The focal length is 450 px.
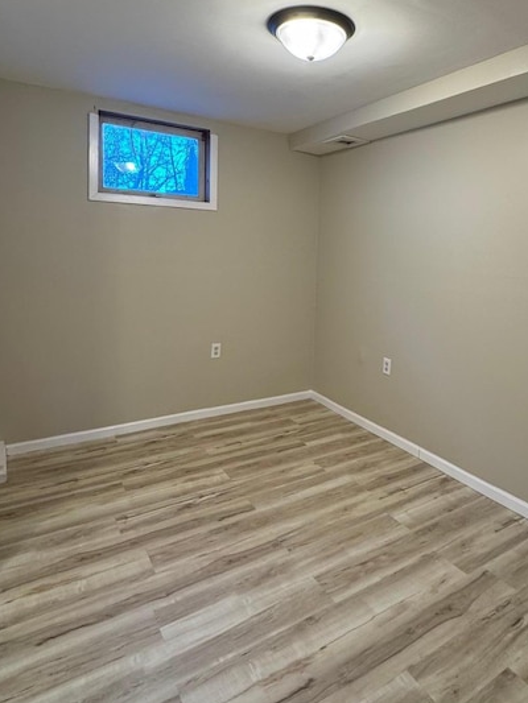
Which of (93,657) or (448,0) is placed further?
(93,657)

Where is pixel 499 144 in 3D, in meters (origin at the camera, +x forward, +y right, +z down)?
(2.25, 1.33, -1.18)

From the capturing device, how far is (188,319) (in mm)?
3634

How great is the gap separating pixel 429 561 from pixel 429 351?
4.24 feet

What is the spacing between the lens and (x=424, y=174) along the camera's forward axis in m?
2.77

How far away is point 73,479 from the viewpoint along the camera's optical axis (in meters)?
2.97

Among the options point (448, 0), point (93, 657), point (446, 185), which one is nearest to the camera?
point (448, 0)

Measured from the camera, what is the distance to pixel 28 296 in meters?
3.13

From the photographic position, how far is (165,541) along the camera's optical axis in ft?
7.83

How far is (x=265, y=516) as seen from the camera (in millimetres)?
2542

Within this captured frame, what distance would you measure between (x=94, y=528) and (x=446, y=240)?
2.52 m

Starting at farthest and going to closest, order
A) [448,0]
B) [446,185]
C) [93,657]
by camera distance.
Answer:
[446,185] > [93,657] > [448,0]

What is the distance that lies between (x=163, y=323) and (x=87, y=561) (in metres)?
1.71

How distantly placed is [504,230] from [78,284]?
2.76m

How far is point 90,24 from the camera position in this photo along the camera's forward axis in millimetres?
1929

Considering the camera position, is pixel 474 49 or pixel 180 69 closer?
pixel 474 49

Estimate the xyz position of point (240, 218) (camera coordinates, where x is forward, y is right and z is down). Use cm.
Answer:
(362, -17, -112)

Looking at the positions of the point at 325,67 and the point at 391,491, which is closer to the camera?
the point at 325,67

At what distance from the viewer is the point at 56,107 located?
2.92 metres

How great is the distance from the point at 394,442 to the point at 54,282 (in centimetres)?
260

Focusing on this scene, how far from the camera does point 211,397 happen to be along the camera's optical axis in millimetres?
3877

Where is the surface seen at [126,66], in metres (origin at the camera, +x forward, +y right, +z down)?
(2.39, -0.74, -1.57)

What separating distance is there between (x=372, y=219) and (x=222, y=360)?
168 centimetres
